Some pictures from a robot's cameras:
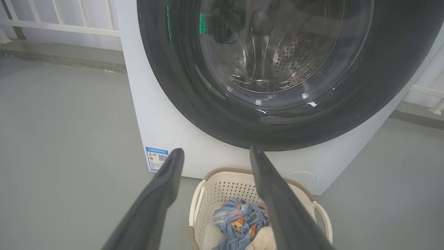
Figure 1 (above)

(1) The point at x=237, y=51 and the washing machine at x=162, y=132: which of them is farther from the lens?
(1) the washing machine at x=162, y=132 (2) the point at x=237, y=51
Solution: 1
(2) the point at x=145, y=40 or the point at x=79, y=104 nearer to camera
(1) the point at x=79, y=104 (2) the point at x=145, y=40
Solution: 2
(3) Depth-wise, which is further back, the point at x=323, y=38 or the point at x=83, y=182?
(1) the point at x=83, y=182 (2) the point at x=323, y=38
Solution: 1
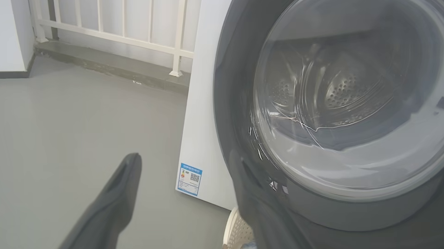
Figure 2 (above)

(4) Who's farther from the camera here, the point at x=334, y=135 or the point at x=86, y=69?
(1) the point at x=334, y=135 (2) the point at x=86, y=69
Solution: 2
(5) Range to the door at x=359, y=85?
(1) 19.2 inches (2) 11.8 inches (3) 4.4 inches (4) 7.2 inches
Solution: 1
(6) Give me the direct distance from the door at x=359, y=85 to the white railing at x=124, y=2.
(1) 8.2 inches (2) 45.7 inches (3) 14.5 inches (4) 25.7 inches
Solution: 2
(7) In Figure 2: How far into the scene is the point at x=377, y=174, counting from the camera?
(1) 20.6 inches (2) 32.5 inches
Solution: 1
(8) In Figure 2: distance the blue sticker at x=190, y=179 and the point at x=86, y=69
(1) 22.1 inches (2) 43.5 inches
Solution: 2
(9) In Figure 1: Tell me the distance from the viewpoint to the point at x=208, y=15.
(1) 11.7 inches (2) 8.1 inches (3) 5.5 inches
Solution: 1
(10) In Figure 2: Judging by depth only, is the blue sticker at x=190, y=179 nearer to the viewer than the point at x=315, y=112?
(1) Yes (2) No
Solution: 2
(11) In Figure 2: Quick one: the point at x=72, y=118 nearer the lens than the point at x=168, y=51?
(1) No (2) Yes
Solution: 2
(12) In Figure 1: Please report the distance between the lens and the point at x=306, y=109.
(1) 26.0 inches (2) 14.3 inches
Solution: 2
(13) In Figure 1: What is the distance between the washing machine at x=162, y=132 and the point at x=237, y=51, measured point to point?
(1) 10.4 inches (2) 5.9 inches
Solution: 1
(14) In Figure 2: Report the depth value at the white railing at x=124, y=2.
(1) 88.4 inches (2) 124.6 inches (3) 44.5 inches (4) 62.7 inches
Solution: 3
